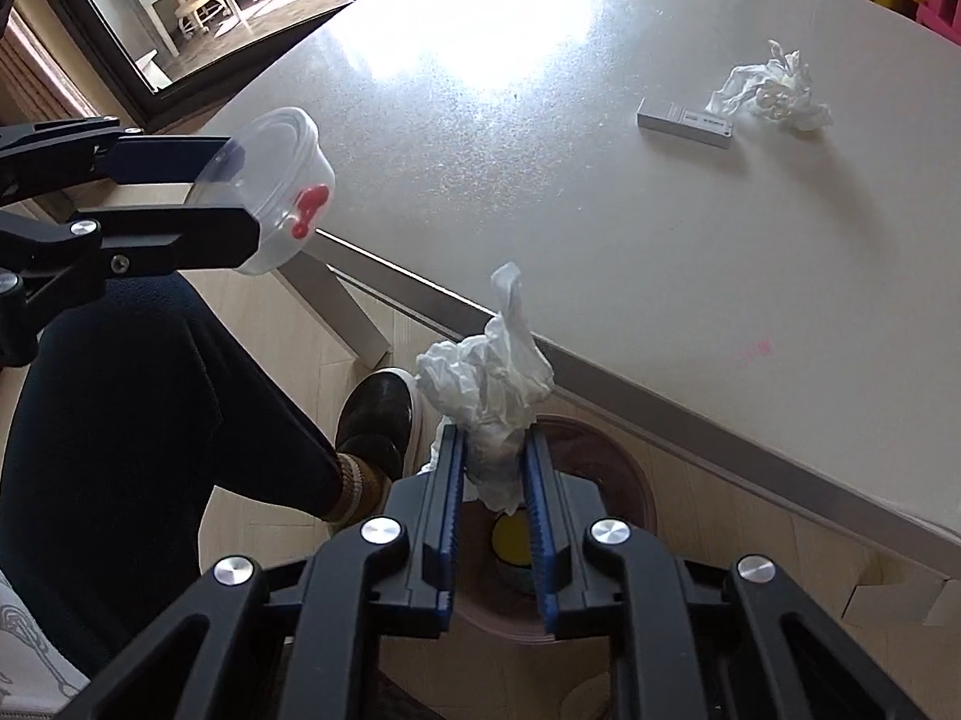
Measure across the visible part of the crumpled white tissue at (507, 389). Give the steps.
True span ≈ 3.1 cm
Edge pixels: (439, 412), (553, 374)
Apparent span = √((553 − 439)² + (412 − 374)²) = 120 px
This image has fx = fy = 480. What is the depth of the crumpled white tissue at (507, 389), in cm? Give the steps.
Distance from the camera = focal length × true span / apparent span = 480 × 3.1 / 120 = 12.4 cm
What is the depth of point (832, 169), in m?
0.218
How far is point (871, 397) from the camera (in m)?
0.159
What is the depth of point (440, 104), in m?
0.309
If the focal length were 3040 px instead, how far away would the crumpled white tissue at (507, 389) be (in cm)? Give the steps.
Distance from the camera = focal length × true span / apparent span = 3040 × 3.1 / 120 = 78.5 cm
